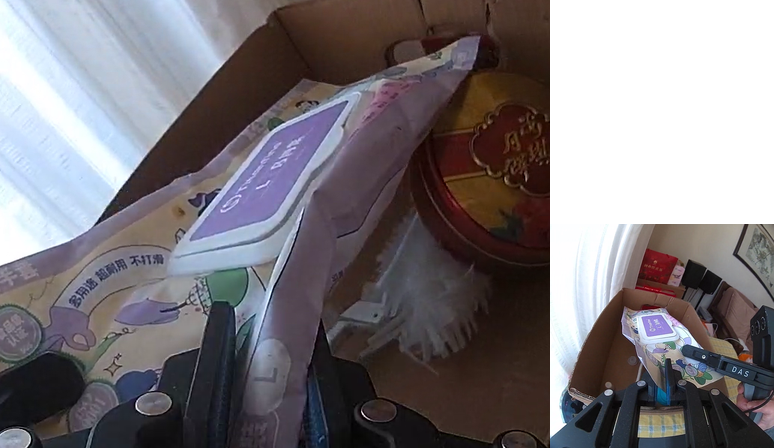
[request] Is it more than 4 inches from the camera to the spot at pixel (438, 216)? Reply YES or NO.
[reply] YES
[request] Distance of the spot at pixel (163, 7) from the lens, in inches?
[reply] 11.8 inches
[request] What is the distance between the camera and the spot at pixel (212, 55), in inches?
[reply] 12.9 inches
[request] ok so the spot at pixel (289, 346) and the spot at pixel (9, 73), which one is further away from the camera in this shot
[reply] The spot at pixel (9, 73)
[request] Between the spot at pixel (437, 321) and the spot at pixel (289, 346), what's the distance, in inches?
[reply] 5.5 inches
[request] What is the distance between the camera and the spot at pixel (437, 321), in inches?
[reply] 8.4 inches
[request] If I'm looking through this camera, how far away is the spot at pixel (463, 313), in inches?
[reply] 8.5 inches
